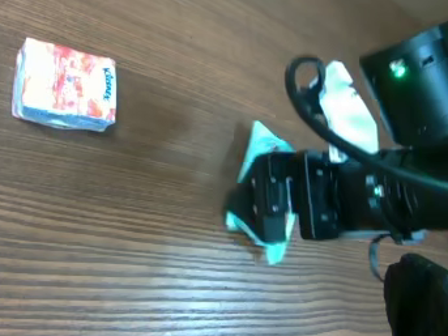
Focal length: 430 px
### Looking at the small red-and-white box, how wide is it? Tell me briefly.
Edge to edge, the small red-and-white box spans 7.3 centimetres.

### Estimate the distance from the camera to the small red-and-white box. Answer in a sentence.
The camera sees the small red-and-white box at a depth of 30.5 centimetres.

